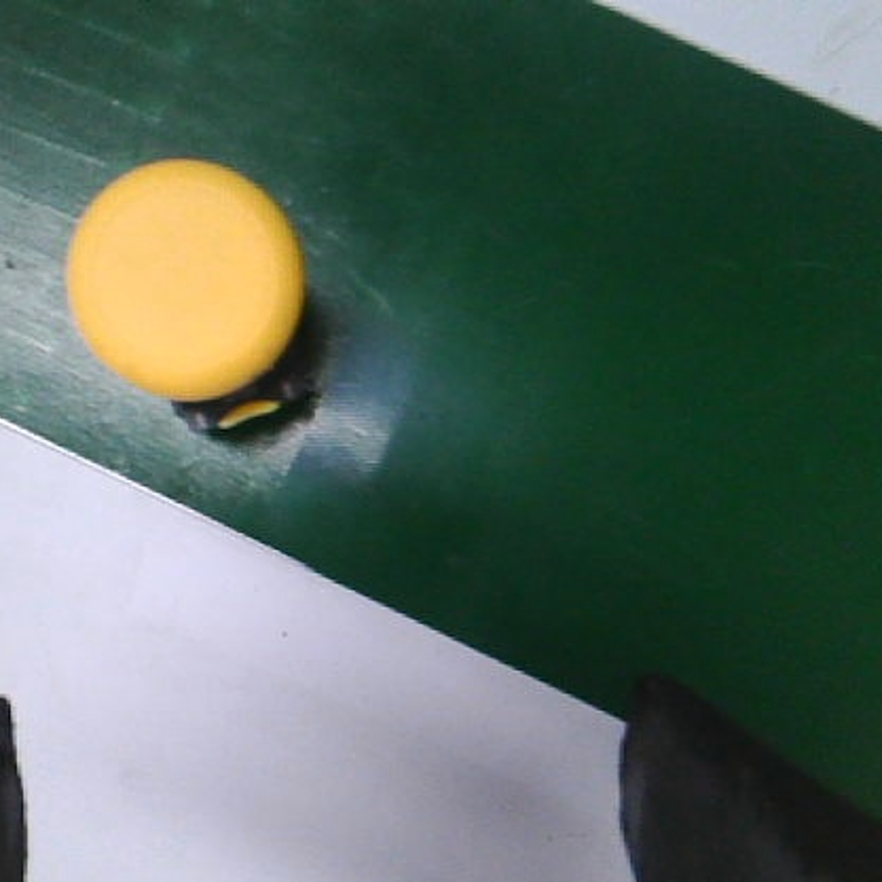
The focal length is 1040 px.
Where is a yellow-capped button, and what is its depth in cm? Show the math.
Location: (187, 286)
Endpoints: (90, 209), (284, 348)
Span in the image = √((284 − 90)² + (348 − 209)²) = 239 px
True span ≈ 4.0 cm
Distance = focal length × true span / span in the image = 1040 × 4.0 / 239 = 17.4 cm
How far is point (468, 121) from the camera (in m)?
0.24
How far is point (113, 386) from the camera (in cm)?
24.0
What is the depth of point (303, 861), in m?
0.31
